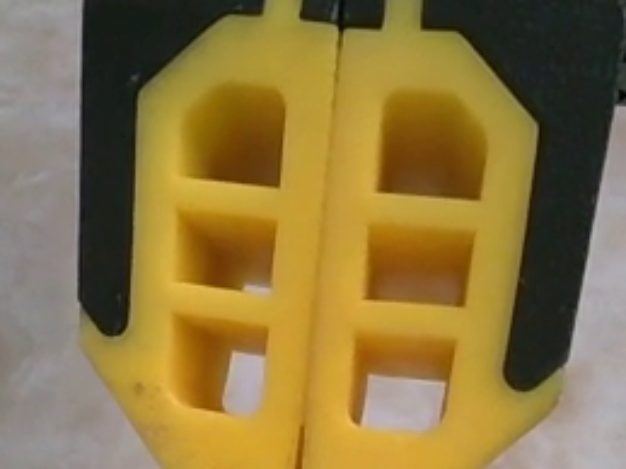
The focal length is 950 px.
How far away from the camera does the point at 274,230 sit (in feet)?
0.33

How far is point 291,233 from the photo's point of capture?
3.83 inches

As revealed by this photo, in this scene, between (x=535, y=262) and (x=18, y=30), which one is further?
(x=18, y=30)

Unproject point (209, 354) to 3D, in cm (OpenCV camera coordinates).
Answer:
(-1.2, 1.4, 10.9)

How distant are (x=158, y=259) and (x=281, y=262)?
1.3cm

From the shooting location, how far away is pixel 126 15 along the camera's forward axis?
0.10 meters

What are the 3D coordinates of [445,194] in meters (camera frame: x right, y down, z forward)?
(0.015, -0.004, 0.109)

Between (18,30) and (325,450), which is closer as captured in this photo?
(325,450)

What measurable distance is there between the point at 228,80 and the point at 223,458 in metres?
0.04

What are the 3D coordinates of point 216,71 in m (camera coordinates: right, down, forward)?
(-0.010, -0.016, 0.097)

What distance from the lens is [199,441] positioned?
10.0cm

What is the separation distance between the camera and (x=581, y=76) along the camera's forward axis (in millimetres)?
92

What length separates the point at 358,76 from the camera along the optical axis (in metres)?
0.10

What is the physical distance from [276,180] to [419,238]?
21mm

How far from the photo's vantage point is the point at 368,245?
0.319 ft

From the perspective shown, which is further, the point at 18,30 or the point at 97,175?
the point at 18,30

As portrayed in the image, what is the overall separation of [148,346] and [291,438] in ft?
0.06

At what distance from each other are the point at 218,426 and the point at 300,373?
11 mm

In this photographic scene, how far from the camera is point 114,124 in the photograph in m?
0.10

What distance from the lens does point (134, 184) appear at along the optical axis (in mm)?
99

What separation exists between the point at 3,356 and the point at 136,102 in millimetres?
274
